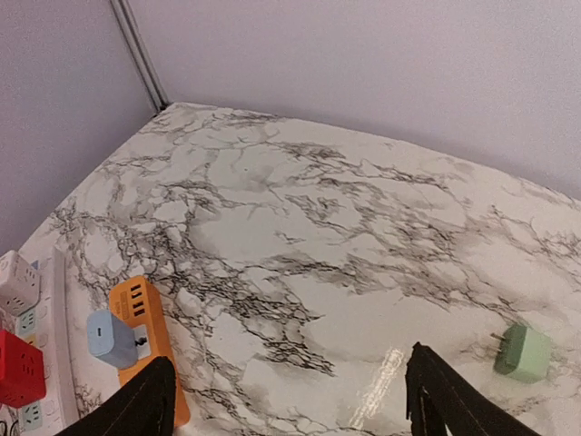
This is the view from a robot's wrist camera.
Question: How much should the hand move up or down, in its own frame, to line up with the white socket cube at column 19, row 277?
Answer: The up/down offset of the white socket cube at column 19, row 277 from the tool axis, in the gripper frame, is 0.103 metres down.

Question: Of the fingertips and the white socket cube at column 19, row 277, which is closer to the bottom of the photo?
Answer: The fingertips are closer to the bottom edge than the white socket cube at column 19, row 277.

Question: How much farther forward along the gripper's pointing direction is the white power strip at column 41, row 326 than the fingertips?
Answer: 0.135 metres ahead.

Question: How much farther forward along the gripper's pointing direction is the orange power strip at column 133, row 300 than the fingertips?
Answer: 0.160 metres ahead.

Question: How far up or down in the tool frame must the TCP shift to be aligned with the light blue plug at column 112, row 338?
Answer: The up/down move of the end effector in its own frame that lines it up with the light blue plug at column 112, row 338 is 0.096 metres down.

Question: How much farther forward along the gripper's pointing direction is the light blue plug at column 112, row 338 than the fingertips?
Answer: 0.090 metres ahead.

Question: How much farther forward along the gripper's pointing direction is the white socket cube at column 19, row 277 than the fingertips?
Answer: 0.161 metres ahead.

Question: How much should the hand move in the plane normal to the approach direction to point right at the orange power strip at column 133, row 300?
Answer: The gripper should go 0.152 metres to the left and 0.115 metres down.

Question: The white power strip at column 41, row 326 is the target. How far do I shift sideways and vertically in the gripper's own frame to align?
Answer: Aligning the claw with the white power strip at column 41, row 326 in the gripper frame takes 0.290 metres to the left and 0.154 metres down.

